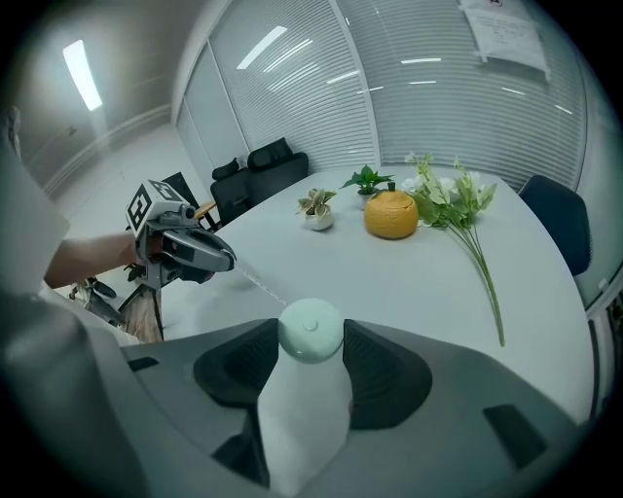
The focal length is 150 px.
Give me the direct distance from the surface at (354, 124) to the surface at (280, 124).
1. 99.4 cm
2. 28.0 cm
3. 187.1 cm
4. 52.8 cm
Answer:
4
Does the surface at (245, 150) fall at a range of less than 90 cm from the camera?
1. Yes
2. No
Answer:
2
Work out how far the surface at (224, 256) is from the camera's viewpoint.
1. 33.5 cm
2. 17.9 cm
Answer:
2
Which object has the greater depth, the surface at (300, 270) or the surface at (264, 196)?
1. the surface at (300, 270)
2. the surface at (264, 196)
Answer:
2
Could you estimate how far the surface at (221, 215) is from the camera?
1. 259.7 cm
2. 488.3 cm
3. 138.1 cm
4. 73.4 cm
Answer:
3
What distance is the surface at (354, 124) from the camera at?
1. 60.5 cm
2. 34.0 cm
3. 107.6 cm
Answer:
1
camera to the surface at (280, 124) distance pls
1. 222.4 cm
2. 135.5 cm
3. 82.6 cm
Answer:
3
